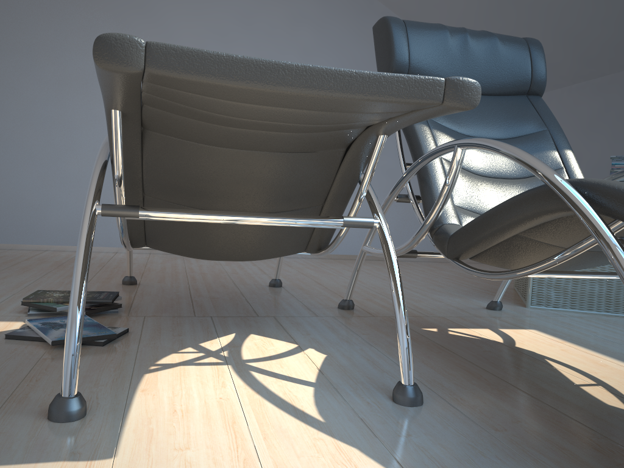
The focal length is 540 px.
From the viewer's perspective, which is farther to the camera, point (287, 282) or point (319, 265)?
point (319, 265)

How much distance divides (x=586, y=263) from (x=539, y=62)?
1.04 metres

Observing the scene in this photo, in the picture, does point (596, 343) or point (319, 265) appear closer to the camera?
point (596, 343)

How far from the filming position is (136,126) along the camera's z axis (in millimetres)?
1311

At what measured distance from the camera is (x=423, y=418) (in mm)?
1207

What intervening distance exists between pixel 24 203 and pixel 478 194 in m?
3.46

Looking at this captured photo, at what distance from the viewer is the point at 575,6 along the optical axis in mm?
3421

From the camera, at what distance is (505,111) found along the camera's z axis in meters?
2.20

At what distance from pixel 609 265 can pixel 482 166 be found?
112 centimetres

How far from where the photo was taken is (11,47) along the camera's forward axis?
393 cm

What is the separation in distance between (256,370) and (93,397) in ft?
1.42

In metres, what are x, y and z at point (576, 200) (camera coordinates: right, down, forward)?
(0.52, -0.07, 1.07)

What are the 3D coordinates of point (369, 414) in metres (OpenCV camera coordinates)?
(0.13, 0.40, 1.21)

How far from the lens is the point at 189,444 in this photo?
3.33 ft

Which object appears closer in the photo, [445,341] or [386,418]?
[386,418]

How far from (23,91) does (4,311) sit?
2554 mm

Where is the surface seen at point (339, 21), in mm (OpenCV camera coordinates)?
(233, -1781, 4532)

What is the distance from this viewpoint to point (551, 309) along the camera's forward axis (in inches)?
106

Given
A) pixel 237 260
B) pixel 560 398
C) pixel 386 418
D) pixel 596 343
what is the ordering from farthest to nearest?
1. pixel 596 343
2. pixel 237 260
3. pixel 560 398
4. pixel 386 418

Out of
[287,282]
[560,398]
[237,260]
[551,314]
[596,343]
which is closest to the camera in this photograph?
[560,398]

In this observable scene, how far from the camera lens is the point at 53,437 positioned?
101 centimetres

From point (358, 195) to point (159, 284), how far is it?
1641 millimetres

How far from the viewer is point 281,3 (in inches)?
173
